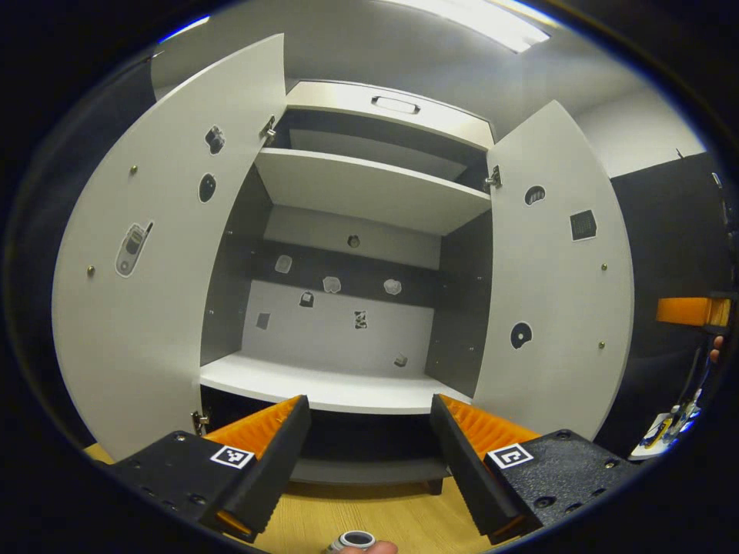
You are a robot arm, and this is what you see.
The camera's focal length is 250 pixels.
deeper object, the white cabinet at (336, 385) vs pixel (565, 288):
white cabinet at (336, 385)
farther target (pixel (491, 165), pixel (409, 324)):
pixel (409, 324)
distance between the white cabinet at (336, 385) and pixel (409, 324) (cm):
28
